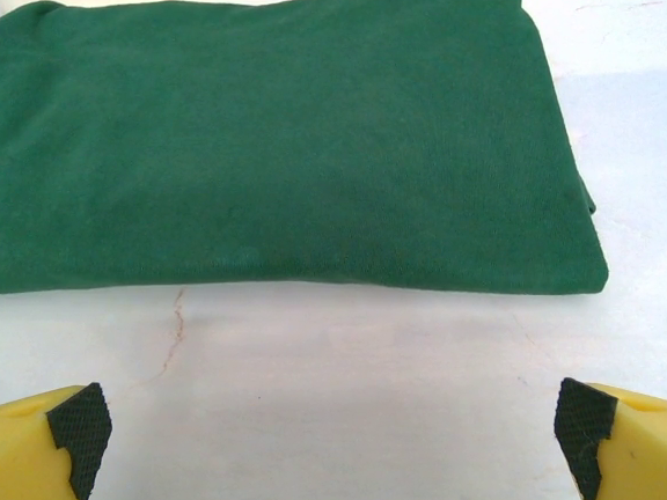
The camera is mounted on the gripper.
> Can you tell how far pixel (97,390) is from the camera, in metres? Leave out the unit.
0.092
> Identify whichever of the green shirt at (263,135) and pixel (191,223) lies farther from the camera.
green shirt at (263,135)
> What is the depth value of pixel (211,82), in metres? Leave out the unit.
0.256
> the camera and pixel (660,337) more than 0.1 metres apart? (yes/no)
Yes
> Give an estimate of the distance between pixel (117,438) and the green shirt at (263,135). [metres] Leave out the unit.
0.142
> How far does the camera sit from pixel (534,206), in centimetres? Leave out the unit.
18.8
